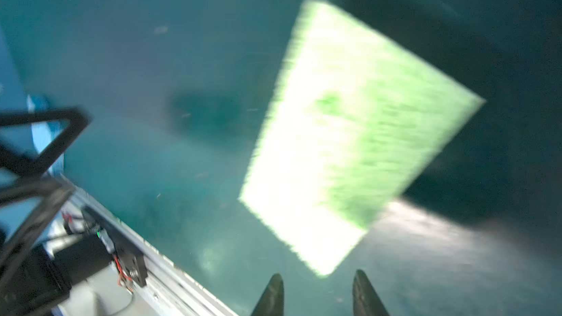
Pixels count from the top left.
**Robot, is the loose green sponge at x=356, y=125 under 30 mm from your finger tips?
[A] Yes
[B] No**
B

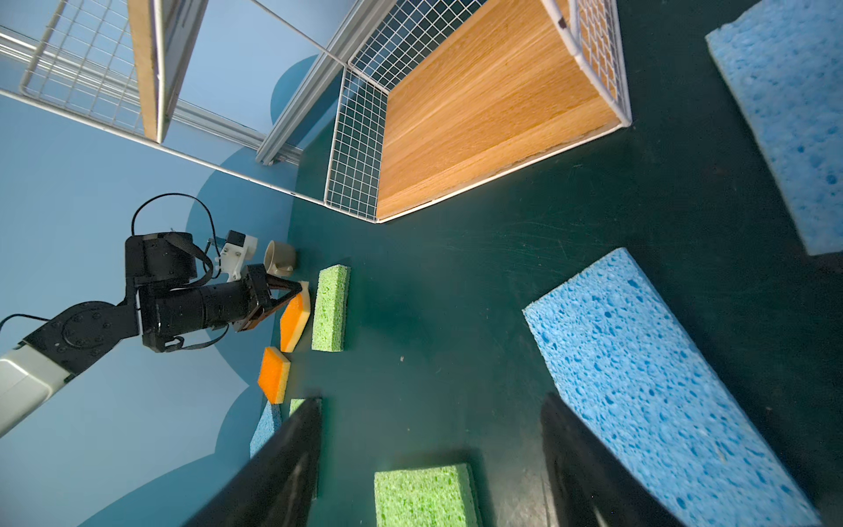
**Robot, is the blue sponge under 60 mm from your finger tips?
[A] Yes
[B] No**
B

